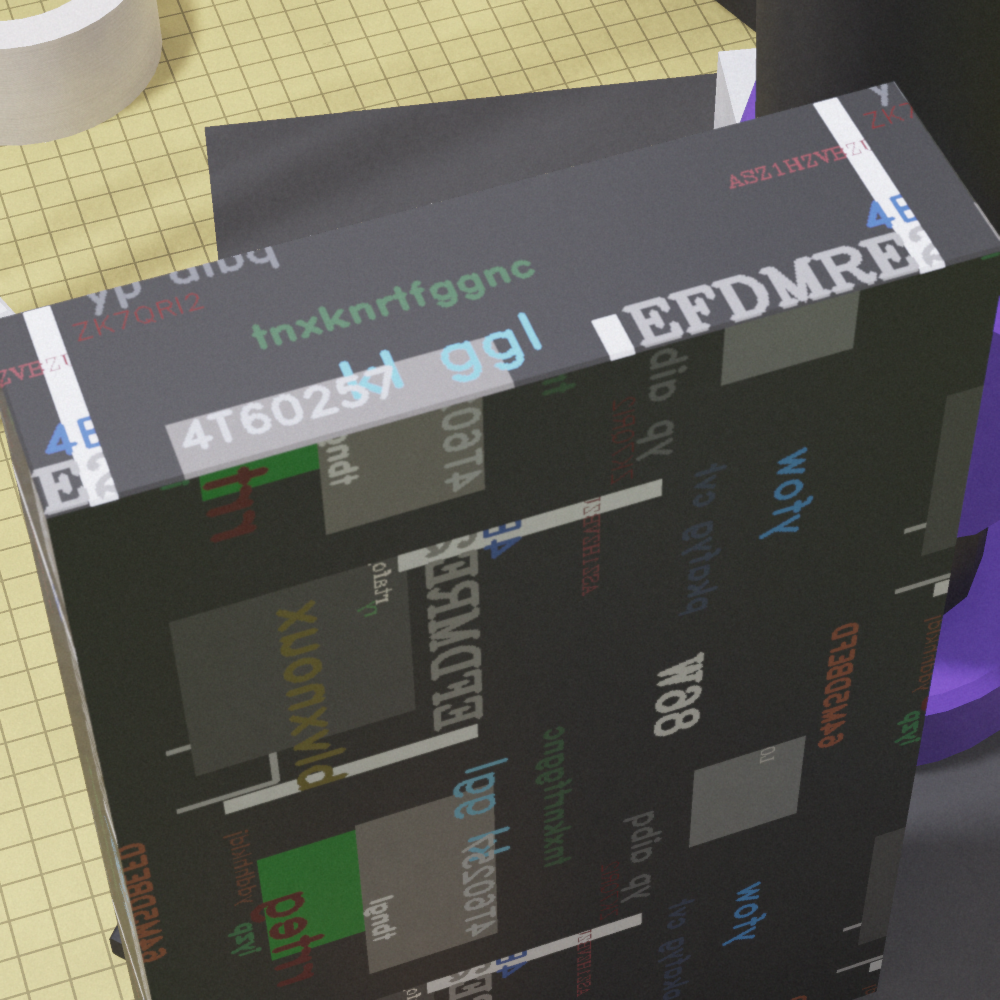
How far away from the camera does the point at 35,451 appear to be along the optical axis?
1.818 feet

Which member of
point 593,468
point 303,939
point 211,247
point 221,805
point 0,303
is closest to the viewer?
point 593,468

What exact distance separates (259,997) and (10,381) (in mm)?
207

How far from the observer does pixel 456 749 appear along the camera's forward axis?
0.653 metres

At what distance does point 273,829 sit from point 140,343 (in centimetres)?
13.6

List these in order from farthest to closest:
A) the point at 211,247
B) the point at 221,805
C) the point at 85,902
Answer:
the point at 211,247, the point at 85,902, the point at 221,805

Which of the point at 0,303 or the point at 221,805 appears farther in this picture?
the point at 0,303

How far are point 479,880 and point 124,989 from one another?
17.6 cm

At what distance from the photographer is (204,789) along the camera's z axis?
63.0 cm

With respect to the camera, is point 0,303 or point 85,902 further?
point 0,303

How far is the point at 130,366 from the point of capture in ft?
1.865

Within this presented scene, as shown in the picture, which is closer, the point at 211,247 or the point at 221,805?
the point at 221,805

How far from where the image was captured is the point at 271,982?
0.701 m

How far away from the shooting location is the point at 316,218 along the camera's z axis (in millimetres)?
1037

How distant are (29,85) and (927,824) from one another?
438mm

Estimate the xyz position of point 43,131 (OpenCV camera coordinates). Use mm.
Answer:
(-173, -140, 1062)

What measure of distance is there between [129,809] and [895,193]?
21.6 centimetres

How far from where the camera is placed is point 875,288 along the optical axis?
581 millimetres

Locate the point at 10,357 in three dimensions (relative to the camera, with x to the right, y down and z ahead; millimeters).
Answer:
(-100, -29, 570)

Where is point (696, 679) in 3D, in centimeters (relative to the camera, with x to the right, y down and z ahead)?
(4.7, 4.3, 66.7)

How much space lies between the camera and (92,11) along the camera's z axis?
1.041 meters

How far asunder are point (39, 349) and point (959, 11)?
24.5cm

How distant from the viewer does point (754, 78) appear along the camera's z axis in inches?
39.50
